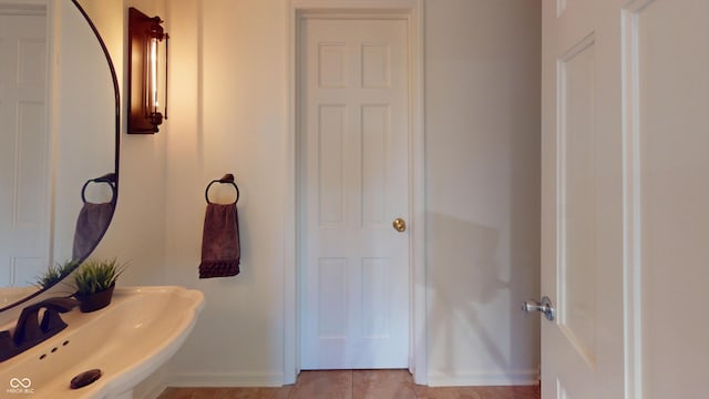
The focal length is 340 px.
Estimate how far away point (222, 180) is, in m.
2.055
